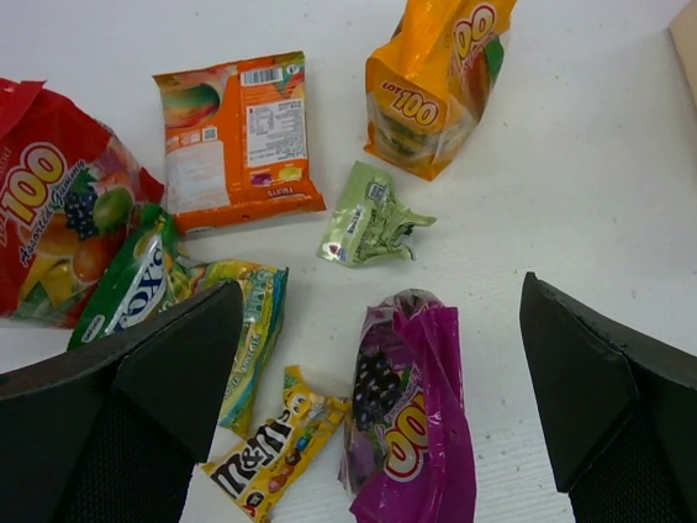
Prompt: Which is nearest the camera out of the tiny crumpled pale green packet at [364, 220] and the purple packet at [407, 418]? Reply in plain English.
Response: From the camera's viewpoint, the closer of the tiny crumpled pale green packet at [364, 220] and the purple packet at [407, 418] is the purple packet.

Prompt: How far is the green-yellow packet at [149, 288] from the red packet at [49, 233]? (in centimeters) Reply in plain English.
Response: distance from the green-yellow packet at [149, 288] to the red packet at [49, 233] is roughly 8.2 cm

Prompt: The purple packet at [407, 418] is how far from the fuller orange packet at [438, 73]? (in centimeters) Reply in plain English.
Response: As the crow flies, the fuller orange packet at [438, 73] to the purple packet at [407, 418] is 20.6 cm.

Prompt: Please work out how wide the flat orange packet at [241, 140] is. (in centimeters) Reply in plain English.
Response: The real-world width of the flat orange packet at [241, 140] is close to 12.0 cm.

Prompt: what is distance of the fuller orange packet at [438, 73] to the camera
(in centimeters) Reply in plain English.
Response: The depth of the fuller orange packet at [438, 73] is 29.7 cm.

Prompt: I'd like the distance from the camera to the small yellow bar wrapper. (in centimeters) Reply in plain English.
Response: Measured from the camera, the small yellow bar wrapper is 33.4 cm away.

